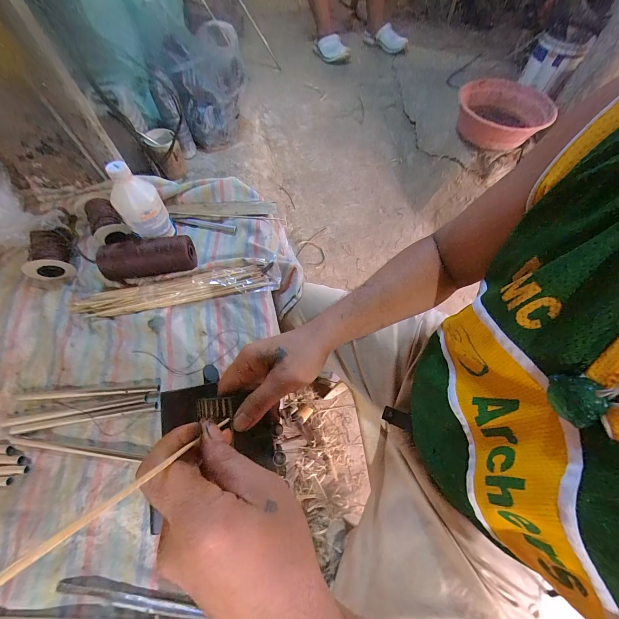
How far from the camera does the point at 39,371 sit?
0.45m

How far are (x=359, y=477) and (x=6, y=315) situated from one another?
905 millimetres

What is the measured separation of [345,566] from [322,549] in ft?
1.49

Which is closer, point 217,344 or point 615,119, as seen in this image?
point 615,119

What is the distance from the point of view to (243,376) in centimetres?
27.1

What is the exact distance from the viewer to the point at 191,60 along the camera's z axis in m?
0.82

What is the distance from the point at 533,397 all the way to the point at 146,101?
1150 mm

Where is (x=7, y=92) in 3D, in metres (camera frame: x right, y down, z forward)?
(-0.429, -0.308, 0.400)

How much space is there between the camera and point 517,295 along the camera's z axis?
0.686ft

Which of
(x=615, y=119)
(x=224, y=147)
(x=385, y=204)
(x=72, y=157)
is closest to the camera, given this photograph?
(x=615, y=119)

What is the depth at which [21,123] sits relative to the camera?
438 millimetres

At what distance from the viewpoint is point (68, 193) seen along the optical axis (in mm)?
531

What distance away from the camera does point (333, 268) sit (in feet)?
3.56

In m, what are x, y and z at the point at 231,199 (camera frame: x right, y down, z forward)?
(-0.168, -0.237, 0.610)

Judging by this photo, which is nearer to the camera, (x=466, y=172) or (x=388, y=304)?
(x=388, y=304)

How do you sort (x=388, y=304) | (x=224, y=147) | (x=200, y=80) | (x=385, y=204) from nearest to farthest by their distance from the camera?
(x=388, y=304) → (x=200, y=80) → (x=224, y=147) → (x=385, y=204)

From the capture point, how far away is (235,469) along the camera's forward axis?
183 mm

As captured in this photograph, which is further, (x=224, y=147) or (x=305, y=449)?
(x=224, y=147)

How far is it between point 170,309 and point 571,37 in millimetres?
1564

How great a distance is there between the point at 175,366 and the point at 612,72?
4.640 feet

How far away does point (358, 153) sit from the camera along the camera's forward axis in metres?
1.20

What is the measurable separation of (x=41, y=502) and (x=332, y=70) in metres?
1.65

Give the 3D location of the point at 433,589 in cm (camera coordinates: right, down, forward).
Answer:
(15.5, 35.1, 35.3)
